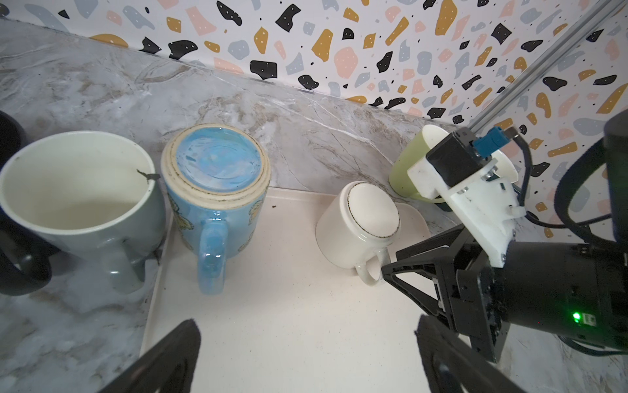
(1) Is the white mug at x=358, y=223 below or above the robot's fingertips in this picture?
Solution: above
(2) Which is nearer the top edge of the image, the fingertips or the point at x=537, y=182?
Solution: the point at x=537, y=182
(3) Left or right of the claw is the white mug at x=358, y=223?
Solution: right
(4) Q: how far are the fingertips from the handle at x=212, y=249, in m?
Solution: 0.100
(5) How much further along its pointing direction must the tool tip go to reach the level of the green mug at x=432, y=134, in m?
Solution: 0.313
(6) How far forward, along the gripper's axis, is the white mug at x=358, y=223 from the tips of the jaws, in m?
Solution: 0.140
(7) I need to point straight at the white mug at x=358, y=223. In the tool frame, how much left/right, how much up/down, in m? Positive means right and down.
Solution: (0.052, 0.035)
